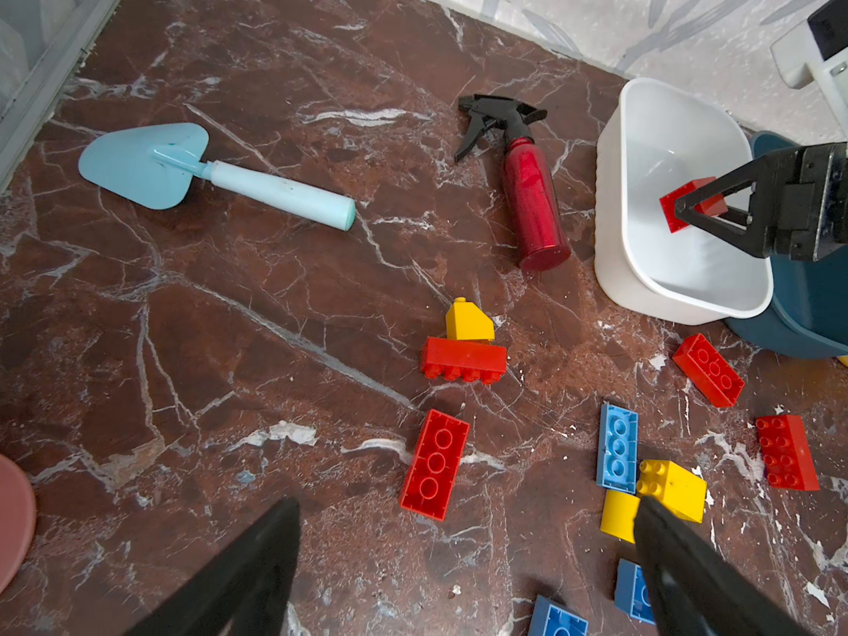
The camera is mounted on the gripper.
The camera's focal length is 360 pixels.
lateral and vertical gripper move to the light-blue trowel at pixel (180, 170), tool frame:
left: 205 mm / up: 60 mm
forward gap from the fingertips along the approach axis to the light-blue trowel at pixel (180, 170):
219 mm
